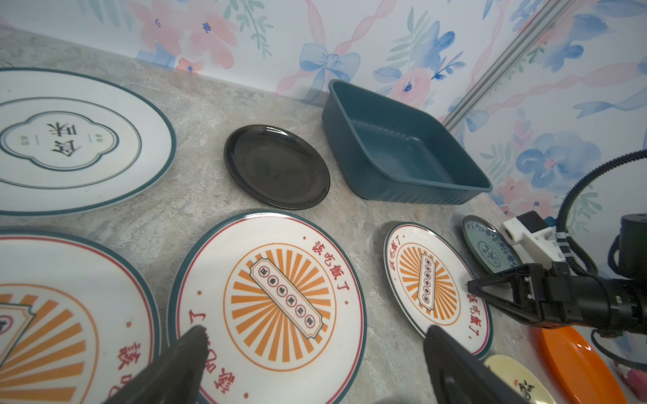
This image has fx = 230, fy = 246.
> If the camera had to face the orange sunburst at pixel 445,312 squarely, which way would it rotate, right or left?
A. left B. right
B
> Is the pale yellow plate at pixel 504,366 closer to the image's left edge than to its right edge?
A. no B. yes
A
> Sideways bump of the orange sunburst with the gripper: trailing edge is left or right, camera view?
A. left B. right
A
